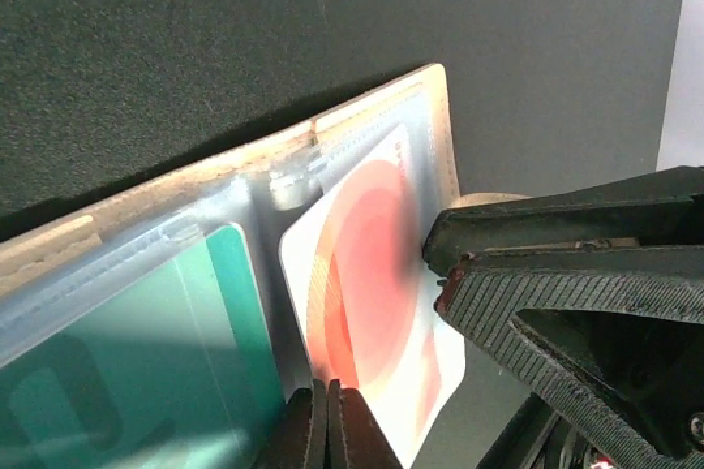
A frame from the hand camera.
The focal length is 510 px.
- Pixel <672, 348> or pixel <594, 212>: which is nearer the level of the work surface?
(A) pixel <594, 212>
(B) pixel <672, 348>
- A
